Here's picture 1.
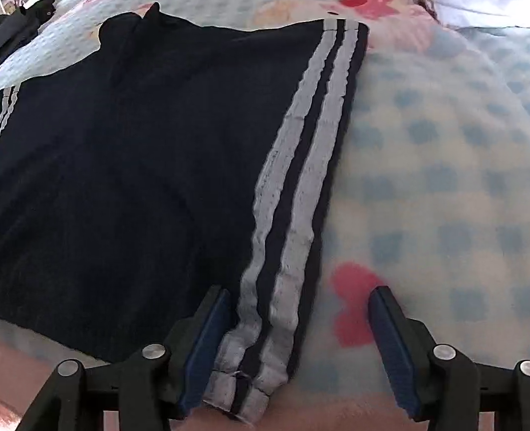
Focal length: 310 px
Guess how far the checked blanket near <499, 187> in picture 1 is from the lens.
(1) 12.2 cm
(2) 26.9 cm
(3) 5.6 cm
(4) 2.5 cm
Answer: 1
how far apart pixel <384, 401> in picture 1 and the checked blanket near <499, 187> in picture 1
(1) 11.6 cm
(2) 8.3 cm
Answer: 1
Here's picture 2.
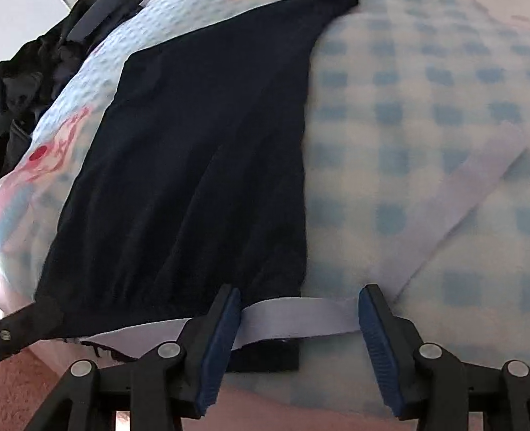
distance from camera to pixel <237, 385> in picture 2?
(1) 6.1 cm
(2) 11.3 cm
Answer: 2
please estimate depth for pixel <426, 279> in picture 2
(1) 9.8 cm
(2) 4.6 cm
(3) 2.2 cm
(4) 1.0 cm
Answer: 1
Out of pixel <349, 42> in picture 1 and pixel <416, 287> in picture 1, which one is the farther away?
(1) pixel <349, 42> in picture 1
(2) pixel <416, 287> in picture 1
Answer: 1
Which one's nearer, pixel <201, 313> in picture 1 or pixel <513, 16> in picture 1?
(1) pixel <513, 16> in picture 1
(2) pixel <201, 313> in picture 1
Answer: 2
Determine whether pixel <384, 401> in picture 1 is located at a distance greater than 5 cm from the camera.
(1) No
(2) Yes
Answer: 2
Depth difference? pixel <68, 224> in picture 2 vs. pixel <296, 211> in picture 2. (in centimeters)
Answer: 2.1 cm.
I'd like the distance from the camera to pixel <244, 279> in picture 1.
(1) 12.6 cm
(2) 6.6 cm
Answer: 1
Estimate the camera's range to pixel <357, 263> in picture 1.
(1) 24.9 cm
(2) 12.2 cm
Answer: 2
